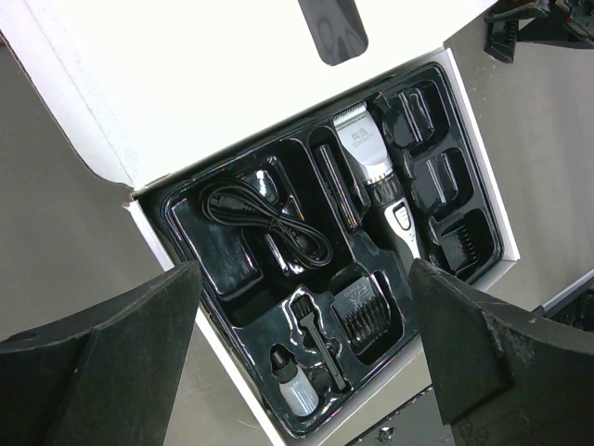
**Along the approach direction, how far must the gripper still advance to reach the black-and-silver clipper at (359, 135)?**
0.151 m

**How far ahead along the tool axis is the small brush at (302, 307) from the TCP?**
0.036 m

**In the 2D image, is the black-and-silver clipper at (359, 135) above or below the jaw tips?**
Above

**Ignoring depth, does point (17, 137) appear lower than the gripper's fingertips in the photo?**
No

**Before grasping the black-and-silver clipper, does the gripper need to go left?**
No

